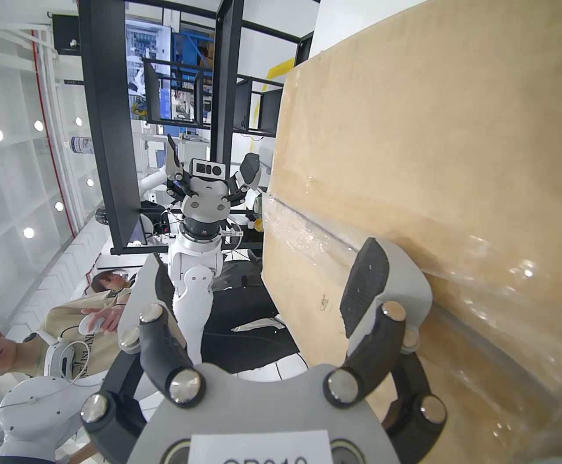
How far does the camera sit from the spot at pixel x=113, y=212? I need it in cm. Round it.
around 58 cm

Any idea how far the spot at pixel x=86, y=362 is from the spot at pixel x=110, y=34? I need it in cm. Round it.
around 94 cm

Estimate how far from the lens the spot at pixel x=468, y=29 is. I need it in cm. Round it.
around 7 cm

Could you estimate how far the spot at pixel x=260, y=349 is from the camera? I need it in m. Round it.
around 0.78 m

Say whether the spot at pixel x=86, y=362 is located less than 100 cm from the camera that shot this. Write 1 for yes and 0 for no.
1

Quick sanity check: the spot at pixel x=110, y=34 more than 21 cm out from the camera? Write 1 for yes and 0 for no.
1

